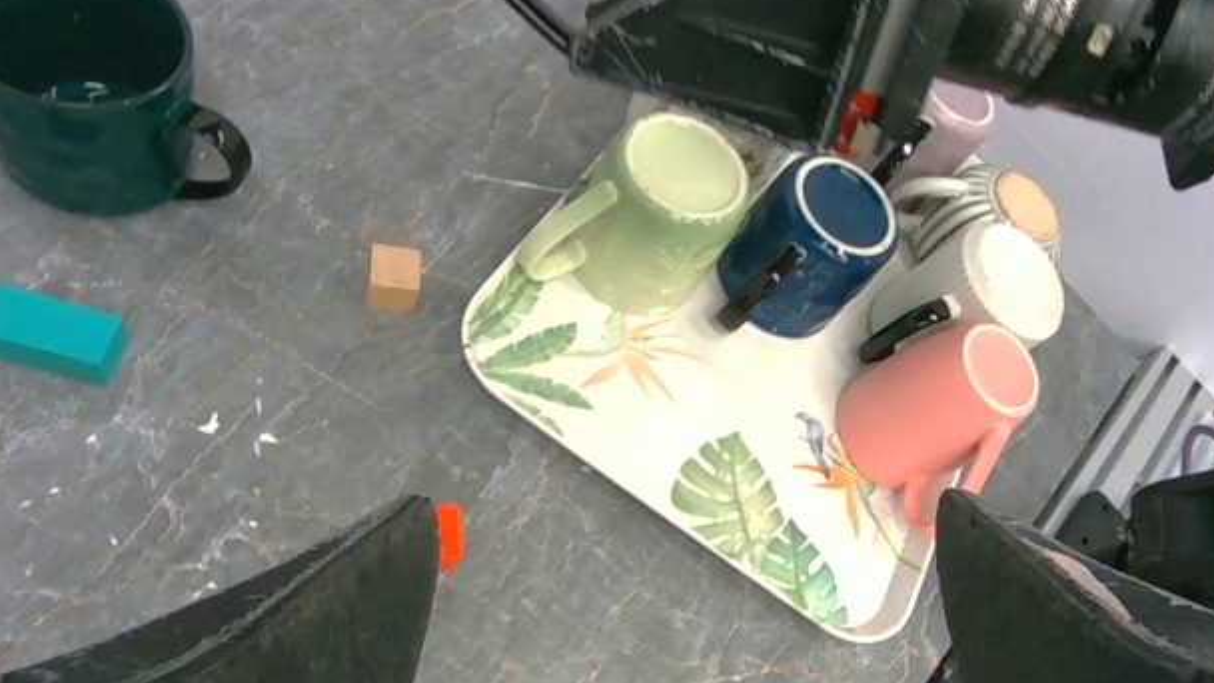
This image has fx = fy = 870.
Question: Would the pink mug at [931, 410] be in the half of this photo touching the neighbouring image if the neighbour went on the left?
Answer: no

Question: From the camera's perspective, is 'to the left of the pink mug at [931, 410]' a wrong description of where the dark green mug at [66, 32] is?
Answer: no

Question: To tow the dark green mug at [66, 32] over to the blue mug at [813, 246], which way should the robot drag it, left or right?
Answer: right

